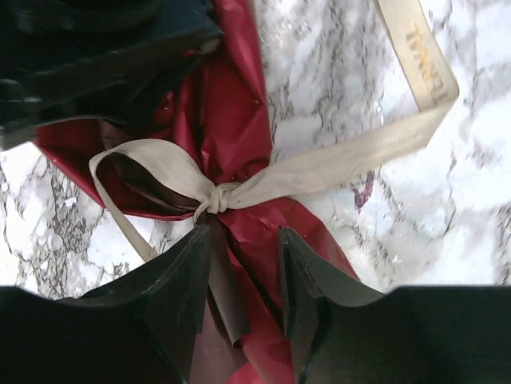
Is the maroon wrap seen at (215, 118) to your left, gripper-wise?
Yes
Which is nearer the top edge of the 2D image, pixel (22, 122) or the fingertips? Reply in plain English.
Pixel (22, 122) is nearer the top of the 2D image than the fingertips.
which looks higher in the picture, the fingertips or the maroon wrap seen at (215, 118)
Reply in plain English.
The maroon wrap seen at (215, 118) is higher in the picture.
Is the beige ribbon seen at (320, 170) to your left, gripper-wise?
No
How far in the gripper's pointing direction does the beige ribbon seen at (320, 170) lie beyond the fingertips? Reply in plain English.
Only counting the approach direction, the beige ribbon seen at (320, 170) is forward of the fingertip plane by 4.5 cm.
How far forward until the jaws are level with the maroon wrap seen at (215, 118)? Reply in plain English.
Ignoring sideways offset, the maroon wrap seen at (215, 118) is ahead of the fingertips along the tool axis by 5.6 cm.
